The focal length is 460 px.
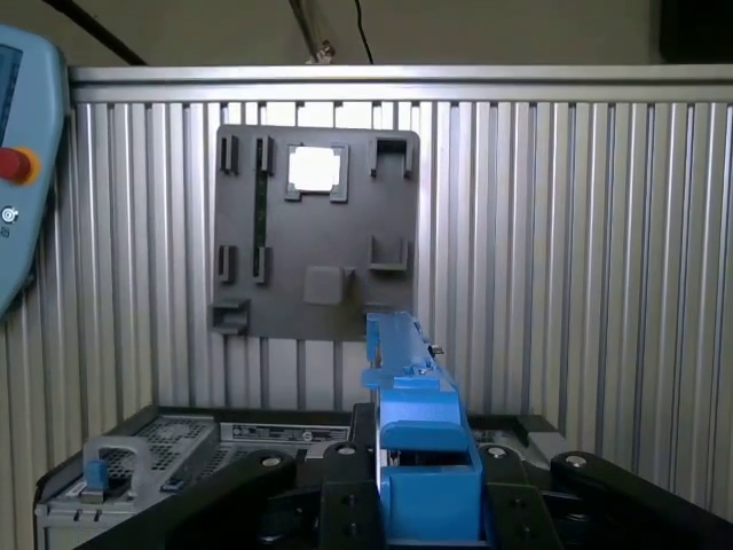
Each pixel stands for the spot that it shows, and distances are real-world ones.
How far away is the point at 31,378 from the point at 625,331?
62.7cm

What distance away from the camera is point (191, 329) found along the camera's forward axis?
0.472 metres

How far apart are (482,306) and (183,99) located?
374 mm

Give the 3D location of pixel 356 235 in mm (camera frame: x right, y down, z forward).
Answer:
(-9, -46, 460)

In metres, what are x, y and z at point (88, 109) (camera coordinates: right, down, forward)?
(-0.288, -0.179, 0.466)

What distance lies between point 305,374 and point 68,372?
0.828 feet

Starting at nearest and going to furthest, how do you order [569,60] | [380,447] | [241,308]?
[380,447], [241,308], [569,60]

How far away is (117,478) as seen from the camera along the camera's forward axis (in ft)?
1.111

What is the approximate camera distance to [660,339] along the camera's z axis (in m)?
0.466

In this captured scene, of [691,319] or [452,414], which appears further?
[691,319]

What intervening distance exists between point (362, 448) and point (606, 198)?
45.1cm

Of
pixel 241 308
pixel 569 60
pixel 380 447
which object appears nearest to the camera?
pixel 380 447

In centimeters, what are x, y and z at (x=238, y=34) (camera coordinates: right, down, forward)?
(-35.6, -69.1, 126.2)

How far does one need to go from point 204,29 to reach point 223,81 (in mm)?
990

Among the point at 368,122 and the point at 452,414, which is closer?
the point at 452,414

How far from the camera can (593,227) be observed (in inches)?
18.31

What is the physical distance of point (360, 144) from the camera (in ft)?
1.495

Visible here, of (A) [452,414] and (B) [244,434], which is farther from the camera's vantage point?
(B) [244,434]

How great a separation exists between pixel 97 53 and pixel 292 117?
115.8 cm

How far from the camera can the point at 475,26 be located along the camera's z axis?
1.252m

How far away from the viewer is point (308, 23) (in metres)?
0.772

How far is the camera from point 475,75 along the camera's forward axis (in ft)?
1.511

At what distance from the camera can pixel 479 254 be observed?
0.467 metres
